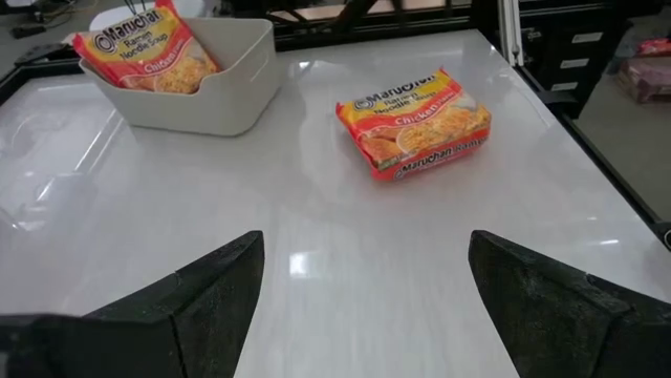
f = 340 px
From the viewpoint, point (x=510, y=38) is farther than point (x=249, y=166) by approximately 101 millimetres.
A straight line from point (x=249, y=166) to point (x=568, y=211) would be 303 millimetres long.
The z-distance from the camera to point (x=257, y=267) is 98 millimetres.
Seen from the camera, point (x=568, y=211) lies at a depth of 285 millimetres.
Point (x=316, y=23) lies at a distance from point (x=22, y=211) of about 463 millimetres.
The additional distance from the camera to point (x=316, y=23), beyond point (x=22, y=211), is 217 millimetres.
